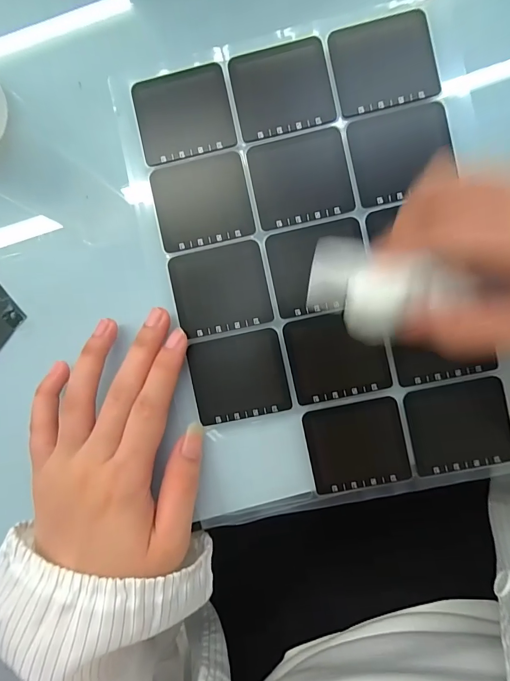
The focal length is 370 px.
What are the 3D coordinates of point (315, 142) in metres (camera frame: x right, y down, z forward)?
(0.035, -0.115, 0.215)

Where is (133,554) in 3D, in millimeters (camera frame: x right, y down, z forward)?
(-62, 108, 187)

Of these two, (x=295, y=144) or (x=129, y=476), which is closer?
(x=129, y=476)

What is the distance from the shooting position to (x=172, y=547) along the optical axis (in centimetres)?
19.6

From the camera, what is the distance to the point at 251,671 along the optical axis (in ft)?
1.02

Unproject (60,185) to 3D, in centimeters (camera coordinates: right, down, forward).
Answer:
(-15.4, -12.2, 29.2)

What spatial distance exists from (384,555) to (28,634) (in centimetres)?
29.2

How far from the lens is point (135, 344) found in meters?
0.21

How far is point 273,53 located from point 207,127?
5.6cm

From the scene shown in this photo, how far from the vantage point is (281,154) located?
0.708 feet

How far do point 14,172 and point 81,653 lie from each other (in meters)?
0.29

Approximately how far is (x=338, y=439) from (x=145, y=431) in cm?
11.1

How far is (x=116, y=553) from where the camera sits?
187 mm

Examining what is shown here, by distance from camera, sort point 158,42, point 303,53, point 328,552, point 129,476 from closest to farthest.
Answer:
point 129,476 < point 303,53 < point 158,42 < point 328,552

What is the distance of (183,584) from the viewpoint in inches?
7.93

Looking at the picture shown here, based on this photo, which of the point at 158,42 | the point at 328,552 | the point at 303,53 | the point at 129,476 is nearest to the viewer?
the point at 129,476

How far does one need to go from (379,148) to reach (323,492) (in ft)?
0.66

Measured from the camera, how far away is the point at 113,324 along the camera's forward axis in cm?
21.9

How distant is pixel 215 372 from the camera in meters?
0.22

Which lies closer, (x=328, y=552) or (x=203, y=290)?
(x=203, y=290)

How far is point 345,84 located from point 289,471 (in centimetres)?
22.9

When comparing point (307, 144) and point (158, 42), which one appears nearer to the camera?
point (307, 144)

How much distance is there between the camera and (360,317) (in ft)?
0.64
